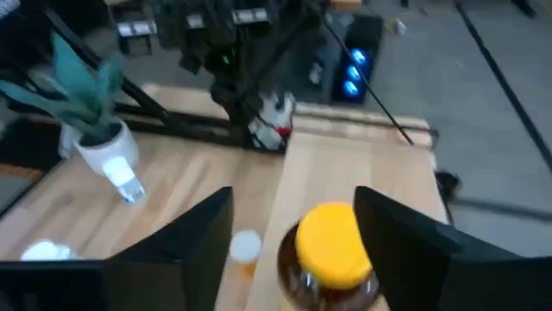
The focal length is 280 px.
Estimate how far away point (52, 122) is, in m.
0.707
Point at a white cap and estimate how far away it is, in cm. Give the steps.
Location: (246, 240)
Opposite edges: (245, 231), (245, 263)
Apparent size = 263 - 231 = 32 px
True size ~ 4.4 cm
Depth = focal length * true size / apparent size = 280 * 4.4 / 32 = 38.5 cm
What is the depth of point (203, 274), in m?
0.073
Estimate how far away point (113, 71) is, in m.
0.505
